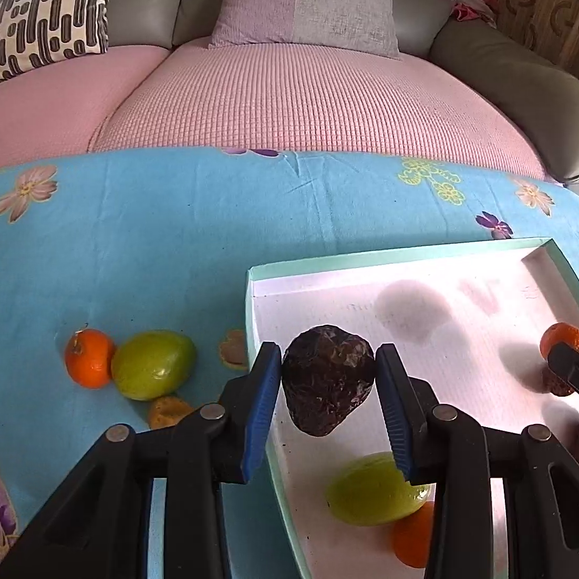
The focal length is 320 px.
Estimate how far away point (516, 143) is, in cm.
47.1
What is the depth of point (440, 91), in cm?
51.0
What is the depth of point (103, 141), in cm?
32.8
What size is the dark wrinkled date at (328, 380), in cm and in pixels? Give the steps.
True size ≈ 3.4 cm
Edge pixels: (291, 341), (355, 409)
Size in the image = √((355 - 291)² + (409 - 341)²) = 93 px
